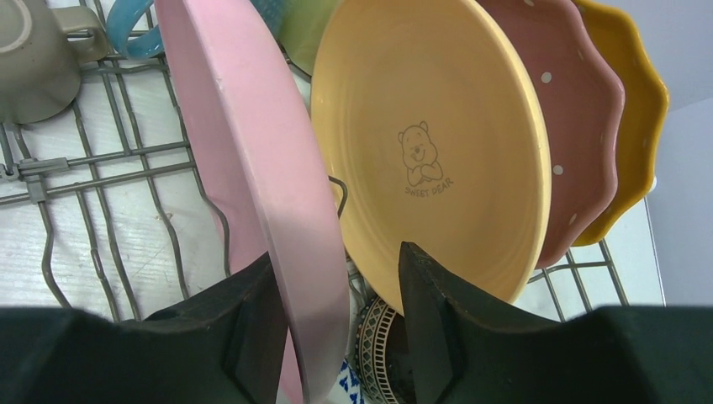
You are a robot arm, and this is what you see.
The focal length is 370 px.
To bring the tool in line with the plate near (429, 122), nudge it right.
The z-distance from the camera to the plate near (429, 122) is 8.1 inches.
